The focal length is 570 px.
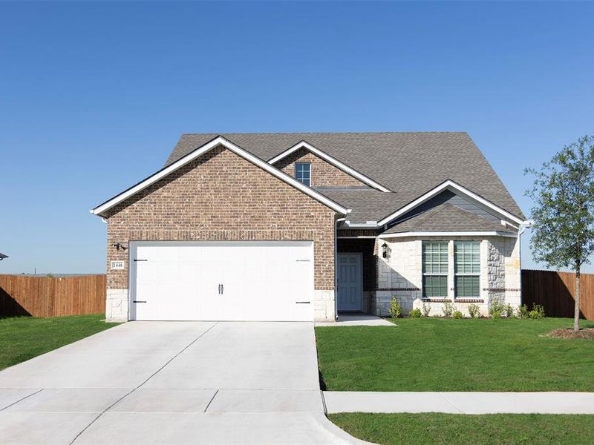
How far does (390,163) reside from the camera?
89.3ft

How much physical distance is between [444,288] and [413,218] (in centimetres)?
283

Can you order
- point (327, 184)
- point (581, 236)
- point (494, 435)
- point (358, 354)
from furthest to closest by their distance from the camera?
point (327, 184)
point (581, 236)
point (358, 354)
point (494, 435)

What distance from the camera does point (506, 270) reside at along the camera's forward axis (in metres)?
20.7

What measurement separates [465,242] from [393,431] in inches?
551

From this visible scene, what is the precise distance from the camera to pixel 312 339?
48.8 feet

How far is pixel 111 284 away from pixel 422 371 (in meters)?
11.2

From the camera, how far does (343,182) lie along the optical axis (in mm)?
25074

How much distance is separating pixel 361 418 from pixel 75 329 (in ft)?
38.3

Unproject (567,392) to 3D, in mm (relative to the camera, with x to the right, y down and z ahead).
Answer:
(4651, 2928, 9772)

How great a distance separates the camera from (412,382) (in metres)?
10.4

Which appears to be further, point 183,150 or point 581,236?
point 183,150

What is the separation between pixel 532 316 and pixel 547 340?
6.15 meters

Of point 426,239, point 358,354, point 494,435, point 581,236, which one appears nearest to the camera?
point 494,435

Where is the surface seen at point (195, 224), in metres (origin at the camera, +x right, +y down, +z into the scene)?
(-3.29, 0.06, 18.51)

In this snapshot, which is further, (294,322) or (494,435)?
(294,322)

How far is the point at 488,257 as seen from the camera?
2031cm

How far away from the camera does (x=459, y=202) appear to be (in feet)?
73.0

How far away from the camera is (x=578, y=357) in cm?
1282

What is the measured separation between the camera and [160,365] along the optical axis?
11904mm

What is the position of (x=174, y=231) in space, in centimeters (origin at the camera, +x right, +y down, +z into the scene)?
(-399, 28, 1849)

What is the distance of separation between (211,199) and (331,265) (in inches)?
175

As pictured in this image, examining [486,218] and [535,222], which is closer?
[535,222]
